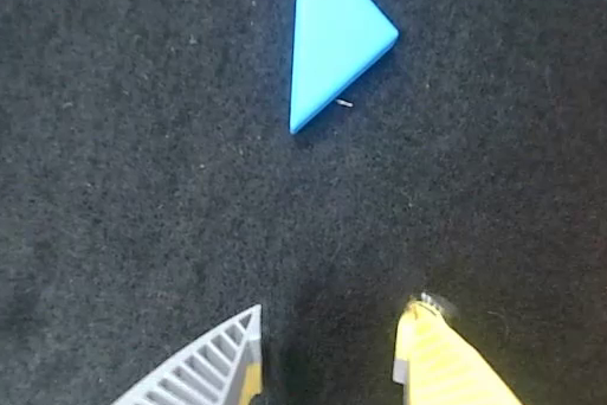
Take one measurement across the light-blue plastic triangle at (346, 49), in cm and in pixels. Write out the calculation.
Actual size ≈ 2.3 cm
Edges: (293, 47), (386, 52)
Size in the image = √((386 − 293)² + (52 − 47)²) = 93 px
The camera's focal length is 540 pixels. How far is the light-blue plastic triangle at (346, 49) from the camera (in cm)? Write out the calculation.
Depth = focal length × actual size ÷ size in the image = 540 × 2.3 ÷ 93 = 13.4 cm
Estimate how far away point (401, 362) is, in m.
0.109
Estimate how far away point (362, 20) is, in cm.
13.1
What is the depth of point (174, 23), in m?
0.139
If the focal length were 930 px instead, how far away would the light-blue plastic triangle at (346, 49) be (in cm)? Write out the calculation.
Depth = focal length × actual size ÷ size in the image = 930 × 2.3 ÷ 93 = 23.0 cm
